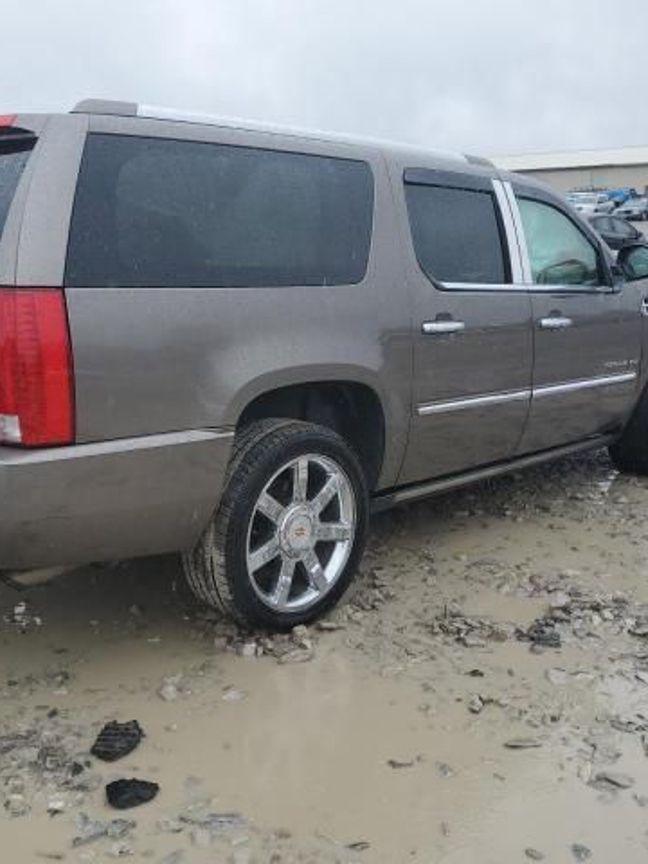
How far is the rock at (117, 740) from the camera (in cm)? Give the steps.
Opposite edges: (94, 740), (142, 739)
True span ≈ 15.4 cm
Span in the image = √((142 - 94)² + (740 - 739)²) = 48 px
Focal length ≈ 910 px
Distance from the camera = focal length × true span / span in the image = 910 × 15.4 / 48 = 292.0 cm
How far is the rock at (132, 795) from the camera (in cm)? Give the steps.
Opposite edges: (104, 795), (159, 792)
True span ≈ 15.7 cm
Span in the image = √((159 - 104)² + (795 - 792)²) = 55 px
Distance from the camera = focal length × true span / span in the image = 910 × 15.7 / 55 = 259.8 cm
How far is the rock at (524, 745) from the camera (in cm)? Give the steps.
Opposite edges: (504, 746), (540, 743)
True span ≈ 11.5 cm
Span in the image = √((540 - 504)² + (746 - 743)²) = 36 px
Distance from the camera = focal length × true span / span in the image = 910 × 11.5 / 36 = 290.7 cm
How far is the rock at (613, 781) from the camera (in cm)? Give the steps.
Opposite edges: (594, 775), (632, 784)
True span ≈ 11.4 cm
Span in the image = √((632 - 594)² + (784 - 775)²) = 39 px
Distance from the camera = focal length × true span / span in the image = 910 × 11.4 / 39 = 266.0 cm
